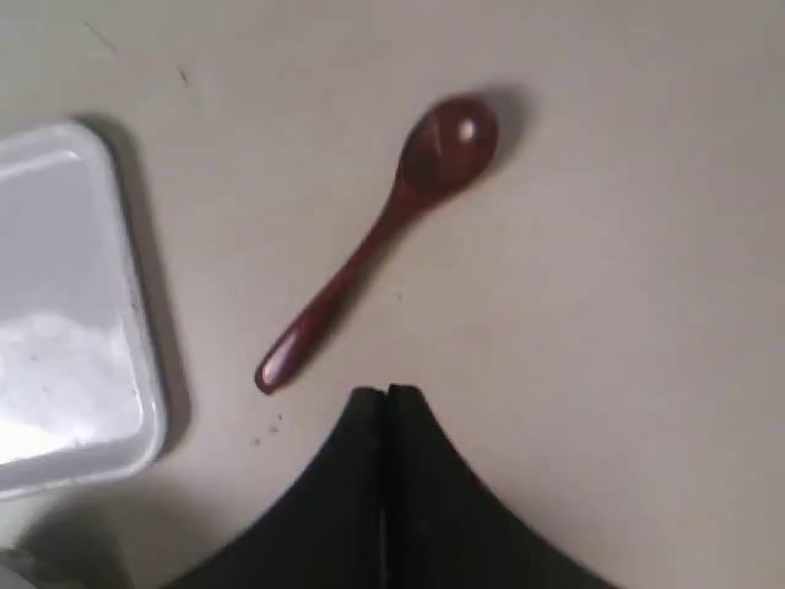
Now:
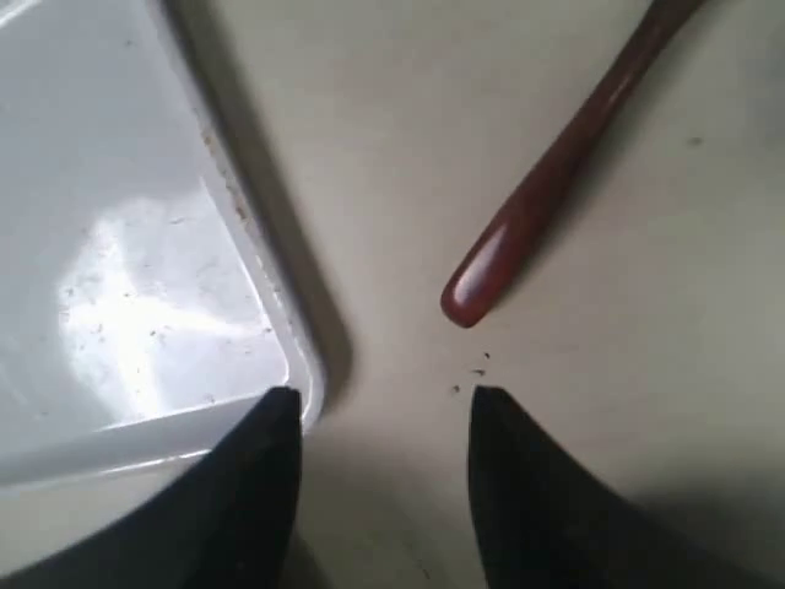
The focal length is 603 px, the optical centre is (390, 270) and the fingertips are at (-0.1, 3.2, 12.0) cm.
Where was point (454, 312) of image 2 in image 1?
[261, 384]
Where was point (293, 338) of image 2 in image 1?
[150, 394]
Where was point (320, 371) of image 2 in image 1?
[165, 420]
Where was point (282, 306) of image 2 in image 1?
[147, 370]
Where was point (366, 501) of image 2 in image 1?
[179, 529]
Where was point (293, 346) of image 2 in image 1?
[149, 400]
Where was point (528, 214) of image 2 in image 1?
[309, 325]
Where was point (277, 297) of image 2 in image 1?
[146, 365]
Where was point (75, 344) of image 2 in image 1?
out of view
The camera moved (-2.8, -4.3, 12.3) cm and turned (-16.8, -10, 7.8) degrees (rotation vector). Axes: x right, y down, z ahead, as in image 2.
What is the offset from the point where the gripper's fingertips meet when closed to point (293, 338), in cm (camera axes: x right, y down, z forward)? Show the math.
Same point in image 1: (150, 394)
Lens distortion: small
Corrected for the turn = (150, 394) rotated by (16.8, 10, -7.8) degrees = (275, 236)
Disparity in y = 236 - 338 = -102 px
Pixels from centre = 236 - 270 = -34 px
Depth = (focal length * move down - pixels from centre * move ahead) / disparity = (603 * (-4.3) - (-34) * 12.3) / (-102) = (-2592.9 - (-418.2)) / (-102) = -2174.7 / (-102) = 21.3 cm
Right of the camera = (x - centre x) * depth / focal length = (293 - 390) * 21.3 / 603 = -3.4 cm
Down from the camera = (y - centre y) * depth / focal length = (338 - 270) * 21.3 / 603 = 2.4 cm
Offset = (right, down, depth) - fingertips = (-3.4, 2.4, 21.3) - (-0.1, 3.2, 12.0) = (-3.3, -0.8, 9.3) cm
Would the fingertips close on that exact spot? no
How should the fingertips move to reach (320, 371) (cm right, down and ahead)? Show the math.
Same point in image 1: (165, 420)
Lens distortion: small
Corrected for the turn = (165, 420) rotated by (16.8, 10, -7.8) degrees = (293, 258)
Disparity in y = 258 - 371 = -113 px
Pixels from centre = 258 - 270 = -12 px
Depth = (focal length * move down - pixels from centre * move ahead) / disparity = (603 * (-4.3) - (-12) * 12.3) / (-113) = (-2592.9 - (-147.6)) / (-113) = -2445.3 / (-113) = 21.6 cm
Right of the camera = (x - centre x) * depth / focal length = (320 - 390) * 21.6 / 603 = -2.5 cm
Down from the camera = (y - centre y) * depth / focal length = (371 - 270) * 21.6 / 603 = 3.6 cm
Offset = (right, down, depth) - fingertips = (-2.5, 3.6, 21.6) - (-0.1, 3.2, 12.0) = (-2.4, 0.4, 9.6) cm
Would the fingertips close on that exact spot? no
